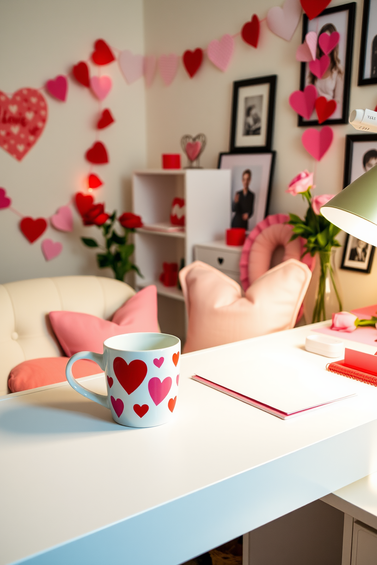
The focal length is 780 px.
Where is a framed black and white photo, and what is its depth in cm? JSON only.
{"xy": [249, 186], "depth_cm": 333.1}
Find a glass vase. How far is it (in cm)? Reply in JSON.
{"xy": [322, 290], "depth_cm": 269.8}
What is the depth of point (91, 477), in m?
1.578
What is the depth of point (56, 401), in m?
1.809
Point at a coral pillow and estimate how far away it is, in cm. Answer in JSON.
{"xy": [239, 311], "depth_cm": 250.0}
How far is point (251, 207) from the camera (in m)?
3.319
